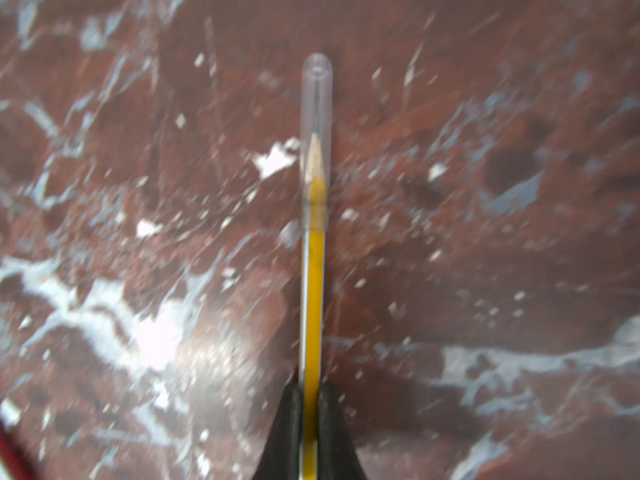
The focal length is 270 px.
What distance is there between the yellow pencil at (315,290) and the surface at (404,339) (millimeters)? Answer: roughly 35 millimeters
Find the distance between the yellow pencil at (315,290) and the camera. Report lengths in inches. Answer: The depth is 3.6 inches.
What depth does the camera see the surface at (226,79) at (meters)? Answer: Depth: 0.086 meters.
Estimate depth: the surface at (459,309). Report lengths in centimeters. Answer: About 9.3 centimeters from the camera.
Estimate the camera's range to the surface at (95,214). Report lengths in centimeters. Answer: Estimated at 9.2 centimeters.
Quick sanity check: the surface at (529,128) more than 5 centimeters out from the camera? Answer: yep
